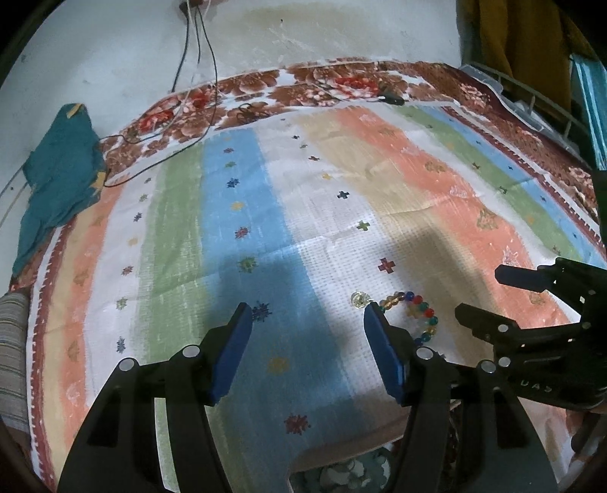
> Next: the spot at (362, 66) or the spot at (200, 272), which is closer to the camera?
The spot at (200, 272) is in front.
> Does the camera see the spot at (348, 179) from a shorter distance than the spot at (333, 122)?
yes
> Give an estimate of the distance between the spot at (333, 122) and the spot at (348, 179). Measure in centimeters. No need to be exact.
Close to 23cm.
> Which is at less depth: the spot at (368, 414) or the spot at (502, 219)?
the spot at (368, 414)
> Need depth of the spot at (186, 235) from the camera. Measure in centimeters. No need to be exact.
Depth: 30cm.
